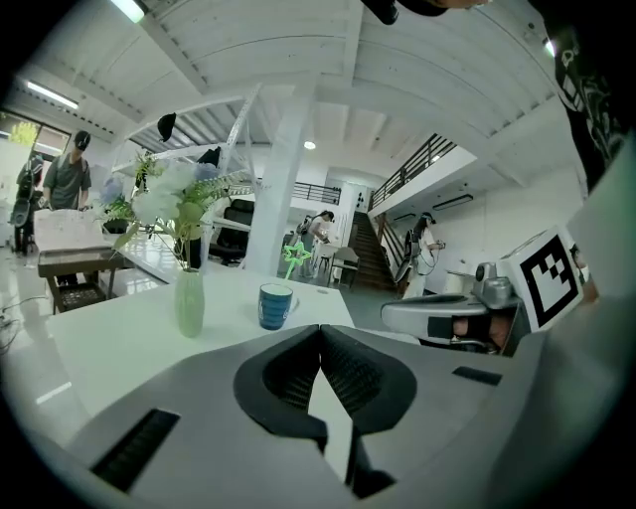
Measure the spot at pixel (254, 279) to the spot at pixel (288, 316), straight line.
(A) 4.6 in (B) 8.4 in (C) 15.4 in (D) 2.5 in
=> C
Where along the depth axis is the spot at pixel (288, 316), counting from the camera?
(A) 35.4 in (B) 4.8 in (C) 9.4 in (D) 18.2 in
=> D
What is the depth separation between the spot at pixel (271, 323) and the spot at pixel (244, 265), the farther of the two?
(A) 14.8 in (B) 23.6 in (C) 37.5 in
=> C
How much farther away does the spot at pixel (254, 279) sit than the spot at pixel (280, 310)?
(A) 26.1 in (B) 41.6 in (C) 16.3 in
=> C
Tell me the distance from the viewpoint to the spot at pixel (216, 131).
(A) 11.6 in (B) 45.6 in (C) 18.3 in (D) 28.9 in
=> B
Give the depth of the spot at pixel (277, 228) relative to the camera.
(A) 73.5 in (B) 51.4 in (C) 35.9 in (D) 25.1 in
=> B
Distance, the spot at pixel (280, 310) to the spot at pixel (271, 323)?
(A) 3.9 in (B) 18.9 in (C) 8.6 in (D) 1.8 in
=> D
